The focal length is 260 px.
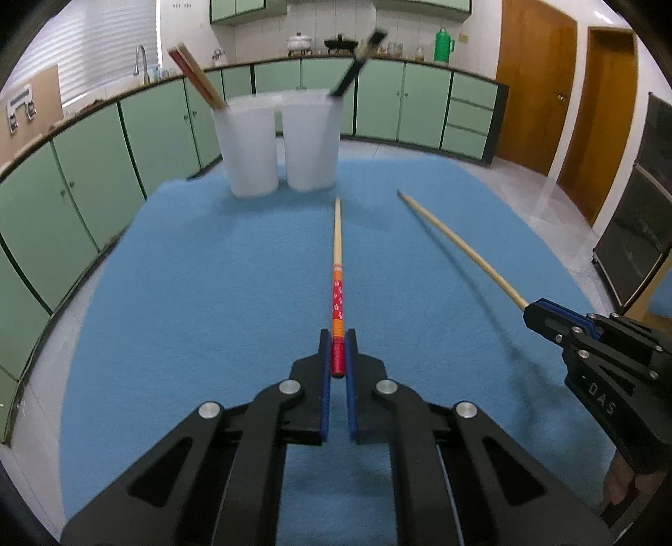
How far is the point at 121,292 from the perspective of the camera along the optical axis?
200mm

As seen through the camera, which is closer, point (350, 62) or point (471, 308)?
point (471, 308)

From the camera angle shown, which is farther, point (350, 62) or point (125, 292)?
point (350, 62)

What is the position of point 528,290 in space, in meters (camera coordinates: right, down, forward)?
(0.193, 0.015, 0.209)

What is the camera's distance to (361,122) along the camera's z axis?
1871mm

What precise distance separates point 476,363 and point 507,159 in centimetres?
290.5

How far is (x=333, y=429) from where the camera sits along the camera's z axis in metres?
0.134

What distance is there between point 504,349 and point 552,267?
0.162m

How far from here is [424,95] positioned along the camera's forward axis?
1545 millimetres

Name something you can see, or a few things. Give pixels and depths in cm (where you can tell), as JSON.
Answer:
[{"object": "red-patterned chopstick", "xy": [337, 269]}, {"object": "blue cloth", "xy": [209, 294], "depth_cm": 20.4}]

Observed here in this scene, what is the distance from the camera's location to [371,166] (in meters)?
0.385

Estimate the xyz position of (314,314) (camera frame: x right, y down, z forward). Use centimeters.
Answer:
(-1.7, 2.9, 19.3)

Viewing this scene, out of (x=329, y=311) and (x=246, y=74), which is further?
(x=246, y=74)

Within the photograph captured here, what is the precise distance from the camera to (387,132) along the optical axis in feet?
6.145

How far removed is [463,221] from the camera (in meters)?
0.286

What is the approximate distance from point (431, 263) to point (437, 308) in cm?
5.3

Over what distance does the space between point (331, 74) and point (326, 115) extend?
6.475 feet

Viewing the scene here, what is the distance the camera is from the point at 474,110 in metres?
1.489
